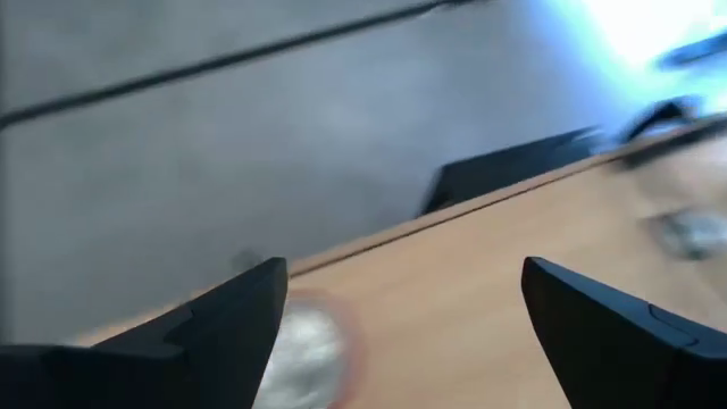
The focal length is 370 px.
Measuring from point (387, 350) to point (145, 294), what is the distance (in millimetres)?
1166

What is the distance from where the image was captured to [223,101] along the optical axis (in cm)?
150.5

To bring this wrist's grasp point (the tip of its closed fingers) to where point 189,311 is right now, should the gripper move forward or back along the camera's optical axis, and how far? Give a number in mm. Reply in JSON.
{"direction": "back", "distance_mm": 38}

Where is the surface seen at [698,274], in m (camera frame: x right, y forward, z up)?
(0.298, 0.328, -0.060)

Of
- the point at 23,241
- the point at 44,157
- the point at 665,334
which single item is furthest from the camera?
the point at 44,157

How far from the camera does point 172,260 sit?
1.229 m

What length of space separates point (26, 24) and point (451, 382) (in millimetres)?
2253

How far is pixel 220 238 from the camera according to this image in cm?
127.1

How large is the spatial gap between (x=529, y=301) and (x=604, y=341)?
28mm

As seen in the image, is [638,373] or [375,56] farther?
[375,56]

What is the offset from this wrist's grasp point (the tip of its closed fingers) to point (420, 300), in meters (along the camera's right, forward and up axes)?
(0.034, 0.192, -0.056)

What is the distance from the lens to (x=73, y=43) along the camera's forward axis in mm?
1580

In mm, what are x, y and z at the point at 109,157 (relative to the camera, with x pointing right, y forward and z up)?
(-968, 1371, 192)

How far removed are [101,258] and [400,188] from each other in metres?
1.059

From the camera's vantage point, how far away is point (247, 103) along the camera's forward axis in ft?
4.949

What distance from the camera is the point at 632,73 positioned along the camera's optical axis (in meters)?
1.739

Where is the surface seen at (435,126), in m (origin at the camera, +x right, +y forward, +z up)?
(0.287, 1.537, 0.341)

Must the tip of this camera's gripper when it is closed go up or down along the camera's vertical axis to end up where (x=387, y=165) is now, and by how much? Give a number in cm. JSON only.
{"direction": "up", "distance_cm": 18.7}

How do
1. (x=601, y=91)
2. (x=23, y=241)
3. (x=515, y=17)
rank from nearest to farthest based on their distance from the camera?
(x=23, y=241) < (x=601, y=91) < (x=515, y=17)

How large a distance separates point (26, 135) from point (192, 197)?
0.713 metres

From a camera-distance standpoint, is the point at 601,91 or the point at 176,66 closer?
the point at 176,66

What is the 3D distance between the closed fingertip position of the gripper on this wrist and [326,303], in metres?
0.201

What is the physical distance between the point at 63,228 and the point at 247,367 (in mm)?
1554

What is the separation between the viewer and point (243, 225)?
4.248ft

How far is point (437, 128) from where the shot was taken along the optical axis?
60.42 inches

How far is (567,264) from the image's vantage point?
322 millimetres

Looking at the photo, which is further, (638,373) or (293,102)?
(293,102)
